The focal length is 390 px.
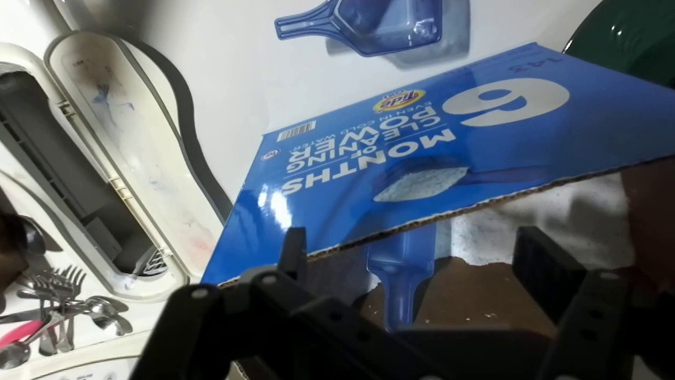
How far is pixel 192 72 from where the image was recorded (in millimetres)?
388

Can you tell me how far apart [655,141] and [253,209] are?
22.2cm

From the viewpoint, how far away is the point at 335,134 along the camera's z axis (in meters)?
0.33

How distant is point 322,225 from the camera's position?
0.691ft

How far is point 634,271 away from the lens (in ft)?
0.98

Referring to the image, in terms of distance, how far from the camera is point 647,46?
0.37 metres

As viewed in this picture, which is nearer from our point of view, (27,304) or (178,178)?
(178,178)

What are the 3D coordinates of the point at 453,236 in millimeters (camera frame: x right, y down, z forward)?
(113, 45, 378)

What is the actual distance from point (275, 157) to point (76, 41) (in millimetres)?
211

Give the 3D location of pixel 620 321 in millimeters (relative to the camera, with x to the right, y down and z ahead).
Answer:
(65, 30, 89)

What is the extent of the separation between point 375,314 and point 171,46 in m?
0.32

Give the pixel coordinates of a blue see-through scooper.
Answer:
[403, 269]

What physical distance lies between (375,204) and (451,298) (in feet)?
0.57

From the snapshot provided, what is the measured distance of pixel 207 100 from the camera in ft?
1.32

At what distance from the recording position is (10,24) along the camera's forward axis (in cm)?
35.8

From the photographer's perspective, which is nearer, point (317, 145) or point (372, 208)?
point (372, 208)

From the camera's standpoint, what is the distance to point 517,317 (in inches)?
11.97

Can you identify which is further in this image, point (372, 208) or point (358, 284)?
point (358, 284)
